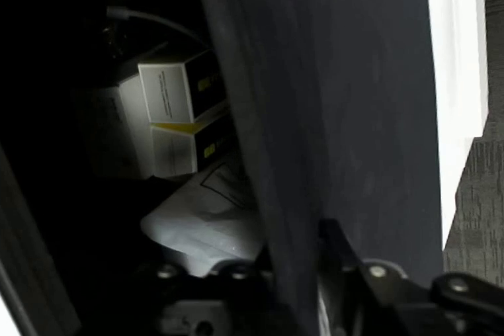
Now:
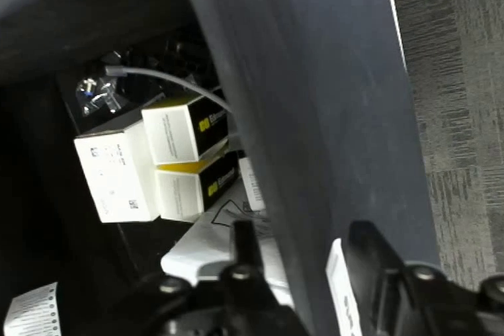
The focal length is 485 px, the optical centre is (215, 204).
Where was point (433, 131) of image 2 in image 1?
[499, 96]
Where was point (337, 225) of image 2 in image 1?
moved
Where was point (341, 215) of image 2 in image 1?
moved
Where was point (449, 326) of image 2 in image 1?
on the gripper
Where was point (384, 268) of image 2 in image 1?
on the gripper
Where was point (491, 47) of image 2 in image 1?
out of view
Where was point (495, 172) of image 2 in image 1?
out of view
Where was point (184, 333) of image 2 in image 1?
on the gripper
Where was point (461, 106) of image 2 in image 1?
out of view
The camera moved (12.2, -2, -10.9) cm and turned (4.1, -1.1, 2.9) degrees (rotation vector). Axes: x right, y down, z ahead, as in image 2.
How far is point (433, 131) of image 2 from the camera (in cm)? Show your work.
Same point in image 1: (499, 96)
Lens distortion: small
Without the rotation = (499, 96) rotated by (-4.1, 1.1, -2.9) degrees = (502, 117)
Parallax in x = 502 - 433 = 69 px
Pixels from centre = 502 - 215 = 287 px
Depth = (focal length × move right - pixels from centre × move ahead) / parallax = (485 × 12.2 - 287 × (-10.9)) / 69 = (5917 - (-3128.3)) / 69 = 9045.3 / 69 = 131.1 cm
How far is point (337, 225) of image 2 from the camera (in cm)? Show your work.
Same point in image 1: it moved, so can't triangulate
Depth by eye ≈ 19.5 cm
